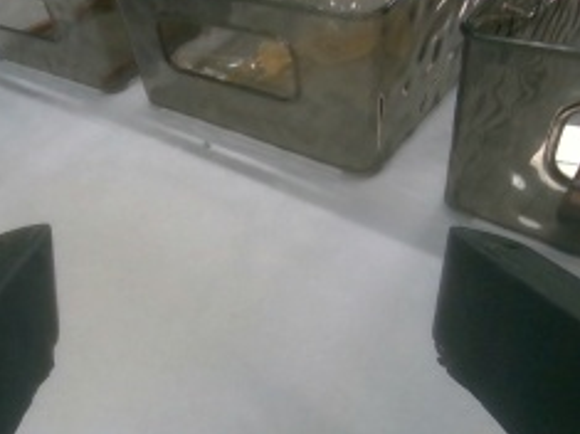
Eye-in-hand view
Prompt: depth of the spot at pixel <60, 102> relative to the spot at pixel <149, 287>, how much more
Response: About 11.4 cm

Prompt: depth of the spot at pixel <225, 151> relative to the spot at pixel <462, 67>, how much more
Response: About 8.5 cm

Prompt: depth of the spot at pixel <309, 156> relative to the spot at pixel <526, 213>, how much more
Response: About 4.9 cm

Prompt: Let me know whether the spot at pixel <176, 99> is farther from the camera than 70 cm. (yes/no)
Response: No

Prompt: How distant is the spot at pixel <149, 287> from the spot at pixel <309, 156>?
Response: About 9.7 cm

